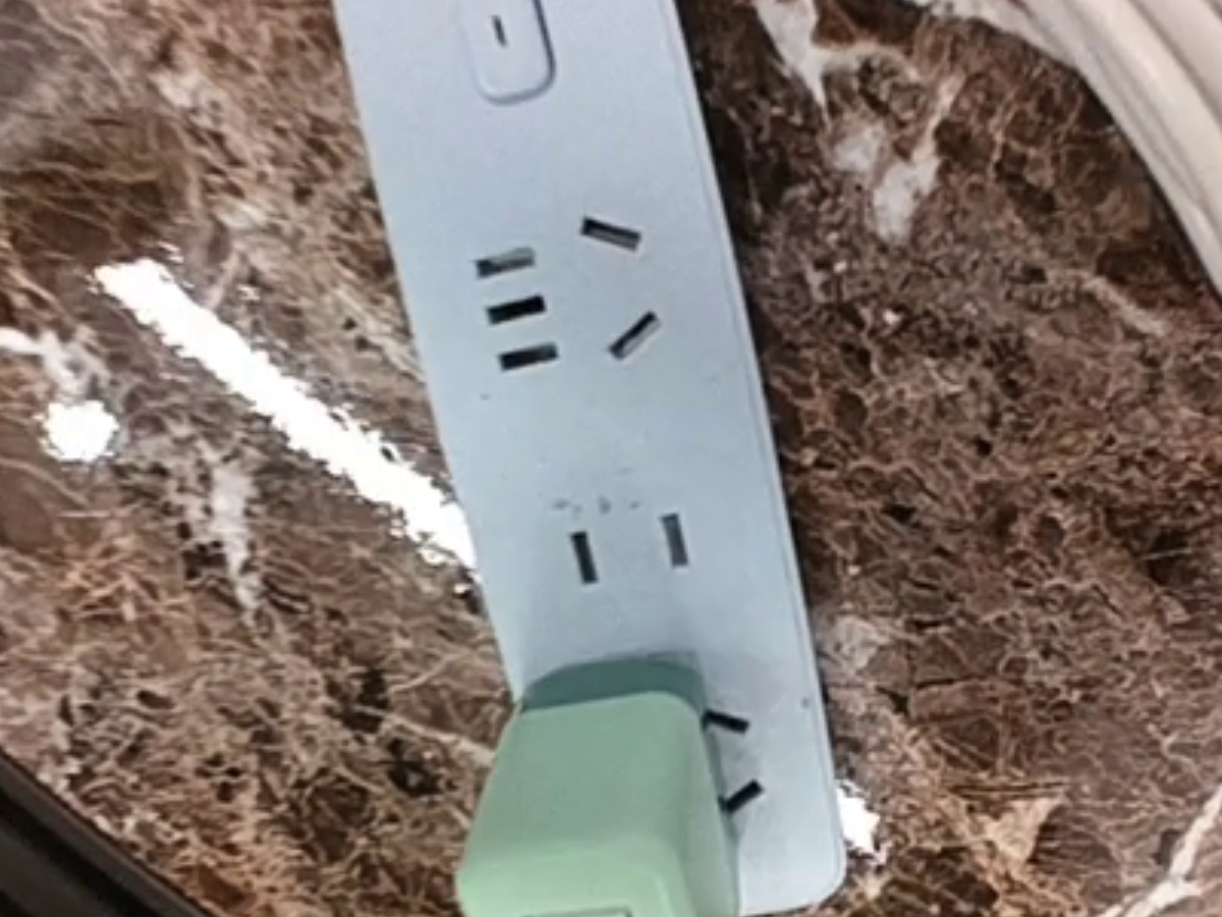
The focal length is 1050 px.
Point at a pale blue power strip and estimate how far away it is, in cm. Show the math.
Location: (591, 408)
Endpoints: (429, 394), (743, 317)
Apparent span = √((743 - 429)² + (394 - 317)²) = 323 px
Physical span ≈ 4.3 cm
Depth = focal length × physical span / apparent span = 1050 × 4.3 / 323 = 14.0 cm
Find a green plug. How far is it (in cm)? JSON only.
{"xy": [603, 912], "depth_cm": 10.7}
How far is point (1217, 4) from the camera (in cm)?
10.8
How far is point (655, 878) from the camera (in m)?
0.10
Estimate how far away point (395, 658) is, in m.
0.18
